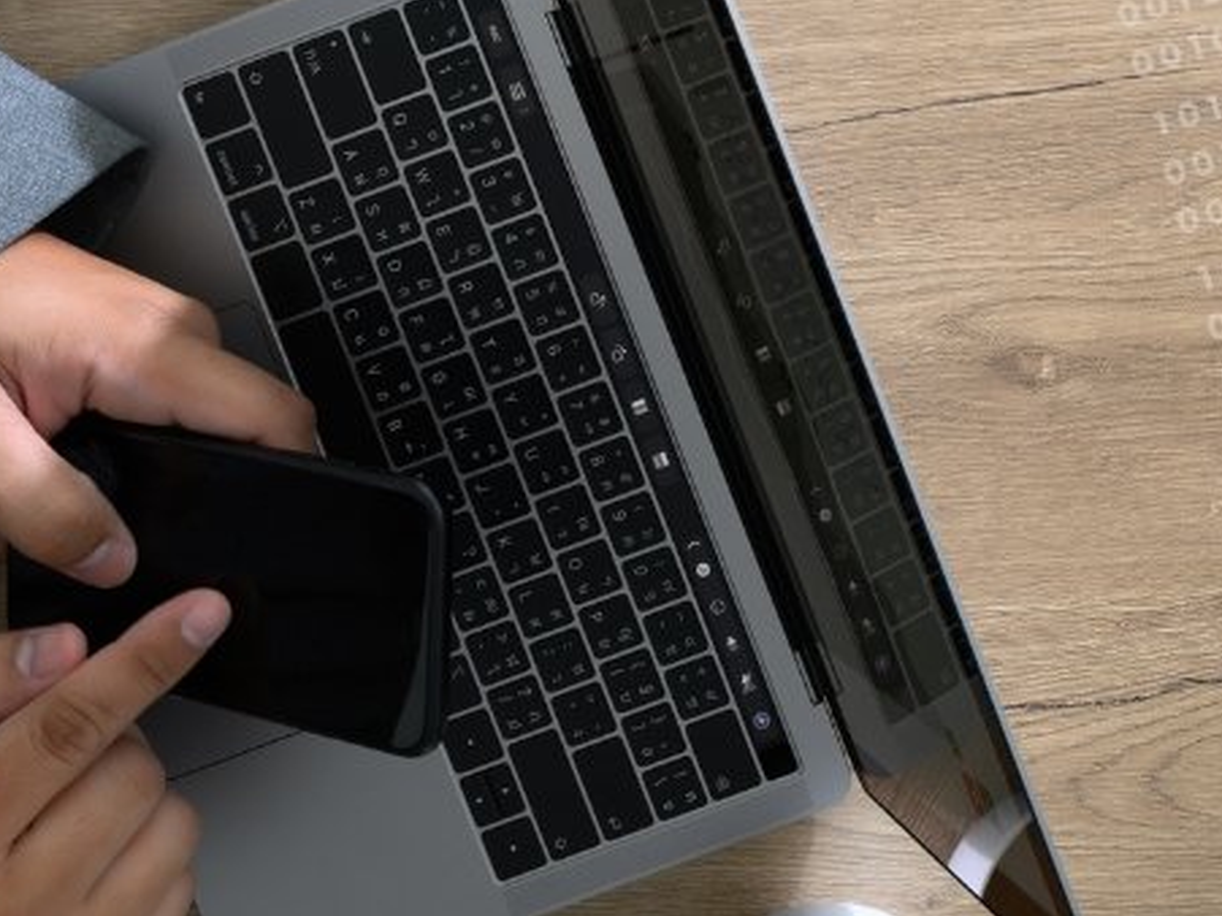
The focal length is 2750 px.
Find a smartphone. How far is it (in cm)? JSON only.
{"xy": [277, 573], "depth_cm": 84.5}
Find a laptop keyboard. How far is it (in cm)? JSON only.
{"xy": [497, 415], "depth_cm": 88.3}
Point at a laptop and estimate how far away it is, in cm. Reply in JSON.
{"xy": [562, 440], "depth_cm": 88.2}
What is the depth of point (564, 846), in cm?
88.9
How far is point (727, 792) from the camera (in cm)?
88.5
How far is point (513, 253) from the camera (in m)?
0.879
